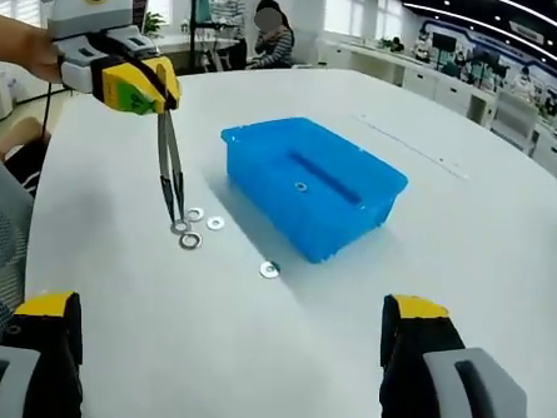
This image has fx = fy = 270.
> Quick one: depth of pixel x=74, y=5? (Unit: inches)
About 4.4 inches
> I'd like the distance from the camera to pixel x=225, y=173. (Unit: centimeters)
About 29.7 centimeters
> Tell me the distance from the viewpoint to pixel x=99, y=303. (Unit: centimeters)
About 14.7 centimeters
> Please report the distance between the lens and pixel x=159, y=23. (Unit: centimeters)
About 237.8 centimeters
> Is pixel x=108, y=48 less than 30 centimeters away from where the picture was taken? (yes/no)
Yes
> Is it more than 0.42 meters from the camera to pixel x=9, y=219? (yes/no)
No
